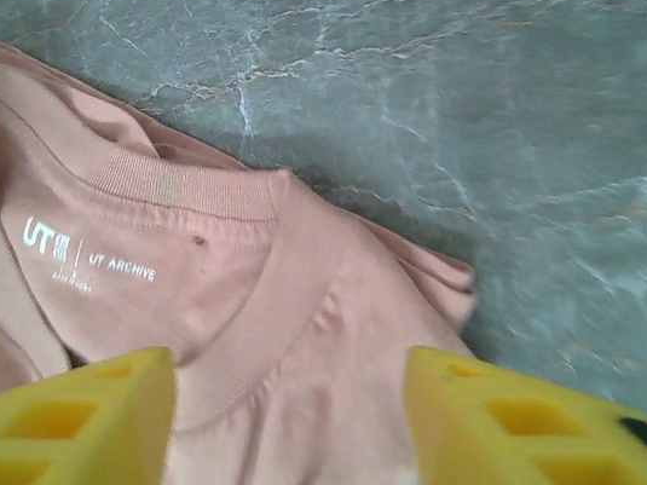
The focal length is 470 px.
How far away along the pointing direction is the t-shirt at (63,243) from the gripper fingertips?
(A) 82 mm
(B) 235 mm
(C) 139 mm
(A)
Do I correct left or right to get aligned with the t-shirt at (63,243)?
(A) right
(B) left
(B)
